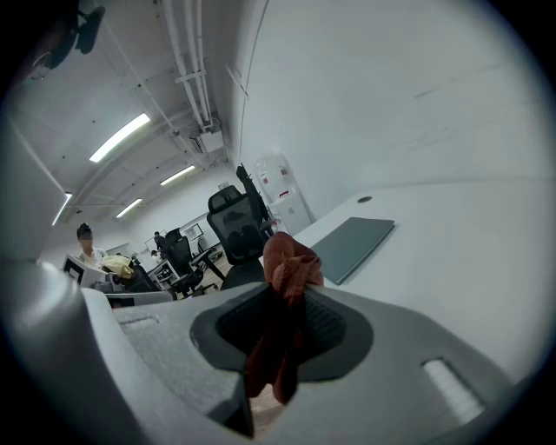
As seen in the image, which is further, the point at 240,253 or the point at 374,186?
the point at 240,253

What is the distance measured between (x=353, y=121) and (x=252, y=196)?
98.6 centimetres

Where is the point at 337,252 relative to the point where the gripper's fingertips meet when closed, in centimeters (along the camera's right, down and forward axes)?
(14.0, 2.4, 18.0)

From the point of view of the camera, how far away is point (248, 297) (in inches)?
3.04

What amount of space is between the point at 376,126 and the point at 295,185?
0.941 meters

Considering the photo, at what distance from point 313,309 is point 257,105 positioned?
5.462 feet

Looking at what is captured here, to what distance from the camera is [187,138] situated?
98.90 inches

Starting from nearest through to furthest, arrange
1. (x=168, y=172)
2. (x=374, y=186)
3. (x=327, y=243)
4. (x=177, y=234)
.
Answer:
(x=327, y=243), (x=374, y=186), (x=177, y=234), (x=168, y=172)

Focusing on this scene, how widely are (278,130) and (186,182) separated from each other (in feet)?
13.756

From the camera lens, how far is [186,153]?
3274mm

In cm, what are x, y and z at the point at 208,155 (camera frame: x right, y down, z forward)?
(-237.5, -214.5, 382.1)

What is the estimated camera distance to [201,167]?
3914mm

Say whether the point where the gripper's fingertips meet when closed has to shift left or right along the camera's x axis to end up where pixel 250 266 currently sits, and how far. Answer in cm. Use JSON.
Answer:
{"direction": "left", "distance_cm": 24.3}

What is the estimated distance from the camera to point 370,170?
0.553 meters

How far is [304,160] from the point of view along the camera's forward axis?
3.250 ft

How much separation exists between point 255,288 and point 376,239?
0.925 feet

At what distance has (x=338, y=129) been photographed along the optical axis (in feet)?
1.921

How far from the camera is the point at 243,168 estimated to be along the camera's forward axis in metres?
2.253

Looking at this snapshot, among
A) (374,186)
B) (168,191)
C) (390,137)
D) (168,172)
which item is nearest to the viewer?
(390,137)

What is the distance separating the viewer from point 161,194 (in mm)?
3525

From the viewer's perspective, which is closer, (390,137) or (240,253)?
(390,137)

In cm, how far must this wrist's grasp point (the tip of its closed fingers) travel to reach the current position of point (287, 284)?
1.7

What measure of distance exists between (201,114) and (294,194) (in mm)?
2353

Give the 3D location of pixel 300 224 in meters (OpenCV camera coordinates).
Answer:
(0.206, 0.054, 1.344)

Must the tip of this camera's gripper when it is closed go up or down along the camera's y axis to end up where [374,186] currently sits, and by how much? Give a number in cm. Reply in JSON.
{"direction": "up", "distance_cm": 22.0}

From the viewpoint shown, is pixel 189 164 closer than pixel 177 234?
No

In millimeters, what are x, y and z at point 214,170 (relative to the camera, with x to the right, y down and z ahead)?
(-2280, -1681, 4115)
